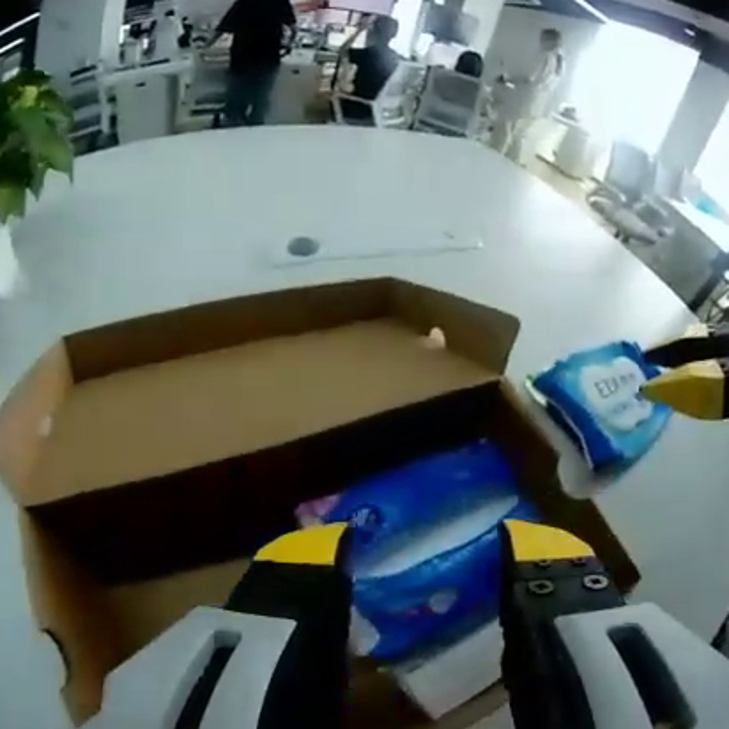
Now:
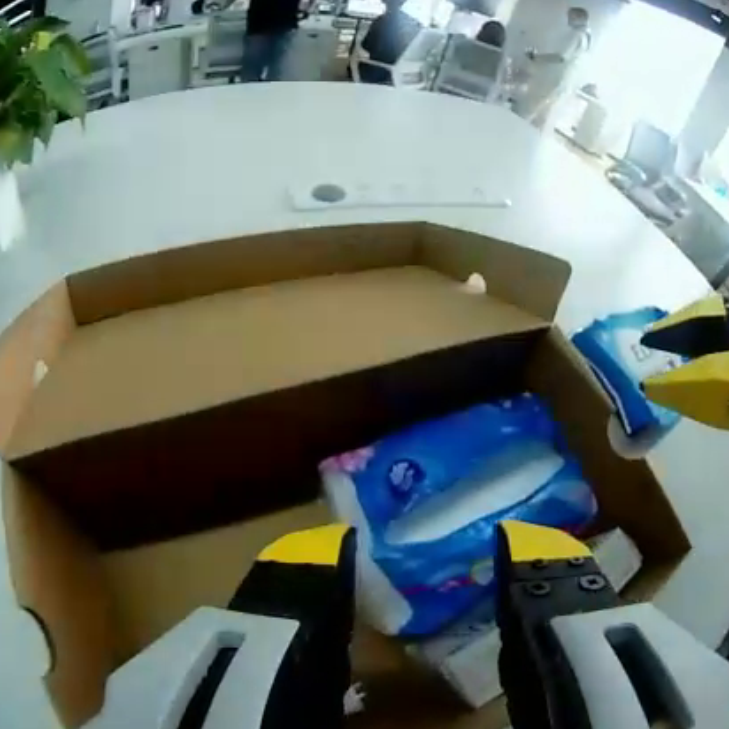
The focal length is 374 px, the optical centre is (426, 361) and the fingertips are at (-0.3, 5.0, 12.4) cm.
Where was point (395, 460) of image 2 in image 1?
[359, 506]
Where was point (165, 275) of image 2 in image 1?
[157, 335]
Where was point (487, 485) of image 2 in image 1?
[443, 526]
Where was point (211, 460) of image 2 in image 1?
[200, 508]
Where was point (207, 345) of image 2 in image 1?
[197, 406]
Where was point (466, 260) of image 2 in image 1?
[428, 314]
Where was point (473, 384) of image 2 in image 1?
[431, 436]
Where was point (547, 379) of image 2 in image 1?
[499, 429]
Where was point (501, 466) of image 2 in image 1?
[455, 508]
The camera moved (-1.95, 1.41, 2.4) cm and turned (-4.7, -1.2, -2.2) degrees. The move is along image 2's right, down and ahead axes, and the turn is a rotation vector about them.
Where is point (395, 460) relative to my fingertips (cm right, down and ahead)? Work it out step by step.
Same point in image 1: (359, 506)
Lens distortion: too large to triangulate
Depth by eye ≈ 17.0 cm
Right of the camera = (x − centre x) × depth / focal length = (395 − 426) × 17.0 / 374 = -1.4 cm
Down from the camera = (y − centre y) × depth / focal length = (460 − 361) × 17.0 / 374 = 4.5 cm
From the fingertips = (right, down, depth) − fingertips = (-1.4, 4.5, 17.0) − (-0.3, 5.0, 12.4) = (-1.1, -0.5, 4.6) cm
Would the fingertips close on that exact spot? no
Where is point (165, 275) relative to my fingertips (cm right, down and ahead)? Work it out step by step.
Same point in image 1: (157, 335)
Lens distortion: too large to triangulate
Depth by eye ≈ 21.0 cm
Right of the camera ≈ -18.3 cm
Down from the camera ≈ -6.0 cm
From the fingertips = (right, down, depth) − fingertips = (-18.3, -6.0, 21.0) − (-0.3, 5.0, 12.4) = (-18.0, -11.0, 8.6) cm
Would the fingertips close on that exact spot? no
